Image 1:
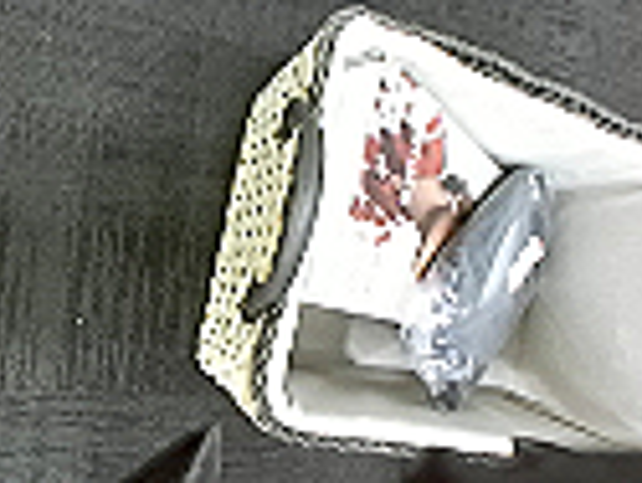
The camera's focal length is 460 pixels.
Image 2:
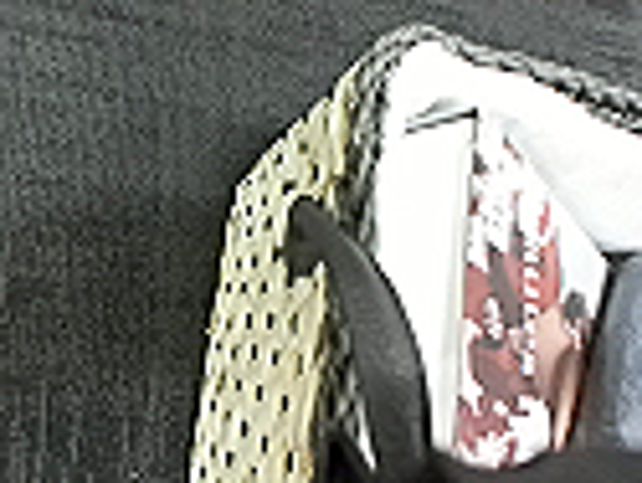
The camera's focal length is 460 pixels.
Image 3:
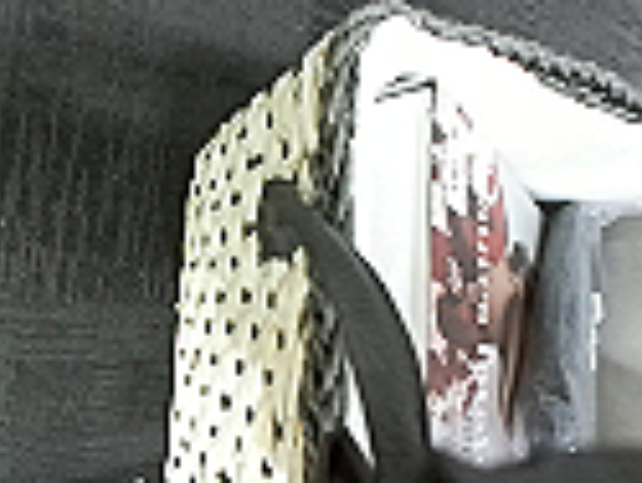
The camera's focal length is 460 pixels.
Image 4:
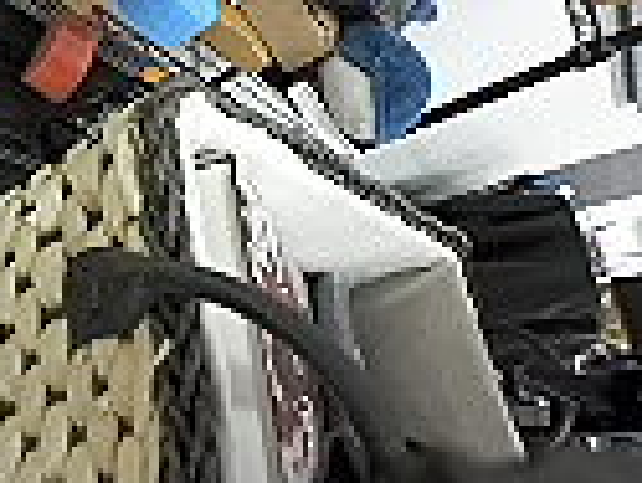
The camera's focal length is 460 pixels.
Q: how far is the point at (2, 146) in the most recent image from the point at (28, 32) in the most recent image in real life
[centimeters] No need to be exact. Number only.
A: 10
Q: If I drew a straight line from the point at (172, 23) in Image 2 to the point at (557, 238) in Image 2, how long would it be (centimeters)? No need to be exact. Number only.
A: 28
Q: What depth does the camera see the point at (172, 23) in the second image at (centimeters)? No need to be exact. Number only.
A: 32
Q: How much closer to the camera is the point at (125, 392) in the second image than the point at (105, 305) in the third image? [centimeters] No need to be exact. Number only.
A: 13
